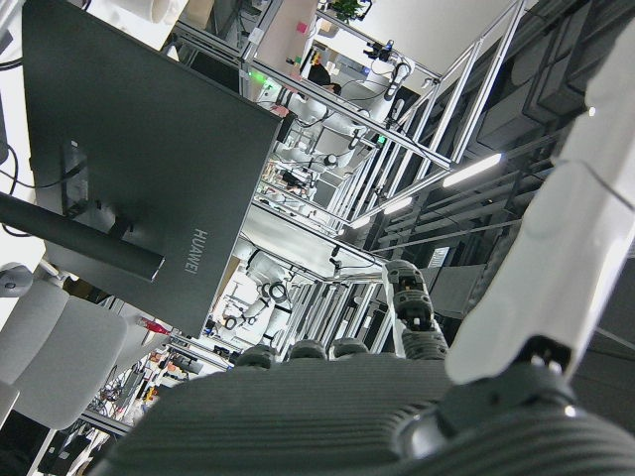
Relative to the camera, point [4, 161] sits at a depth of 676 millimetres.
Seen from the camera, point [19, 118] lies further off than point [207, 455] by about 625 millimetres.
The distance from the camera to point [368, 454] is 87 millimetres.
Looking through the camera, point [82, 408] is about 1620 millimetres away.
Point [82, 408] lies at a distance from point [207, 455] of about 1816 millimetres.
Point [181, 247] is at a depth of 686 millimetres.
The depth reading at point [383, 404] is 102 millimetres.
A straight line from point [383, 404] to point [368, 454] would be 16 millimetres long.
